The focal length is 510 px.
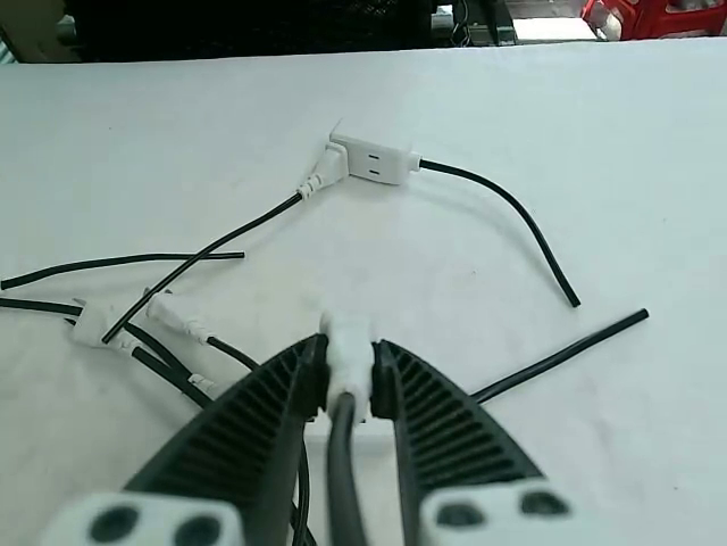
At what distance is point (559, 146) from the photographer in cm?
32.9

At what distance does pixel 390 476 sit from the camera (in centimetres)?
21.9

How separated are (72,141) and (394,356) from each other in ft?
1.055

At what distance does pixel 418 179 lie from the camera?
31.6 cm

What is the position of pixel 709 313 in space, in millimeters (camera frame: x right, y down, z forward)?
(168, 20, 259)

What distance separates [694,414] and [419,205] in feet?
0.565

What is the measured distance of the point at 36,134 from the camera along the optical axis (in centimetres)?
35.3

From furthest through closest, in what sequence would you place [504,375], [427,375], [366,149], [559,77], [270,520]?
[559,77] > [366,149] > [504,375] > [427,375] > [270,520]

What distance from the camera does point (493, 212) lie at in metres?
0.299

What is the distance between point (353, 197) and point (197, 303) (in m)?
0.108

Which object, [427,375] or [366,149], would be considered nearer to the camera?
[427,375]

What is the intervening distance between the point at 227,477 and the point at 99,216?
0.272m

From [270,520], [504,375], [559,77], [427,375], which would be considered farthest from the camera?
[559,77]

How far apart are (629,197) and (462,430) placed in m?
0.257

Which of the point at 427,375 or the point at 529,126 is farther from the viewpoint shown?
the point at 529,126

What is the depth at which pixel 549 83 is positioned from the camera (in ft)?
1.198

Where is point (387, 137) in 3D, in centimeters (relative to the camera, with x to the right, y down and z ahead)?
(0.7, -7.7, 28.9)

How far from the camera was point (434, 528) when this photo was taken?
0.072 meters

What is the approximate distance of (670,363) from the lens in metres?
0.244

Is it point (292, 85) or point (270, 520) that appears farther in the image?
point (292, 85)

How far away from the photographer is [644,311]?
25.6 cm

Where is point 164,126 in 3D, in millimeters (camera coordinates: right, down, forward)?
(-144, -100, 352)

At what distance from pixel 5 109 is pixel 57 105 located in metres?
0.039
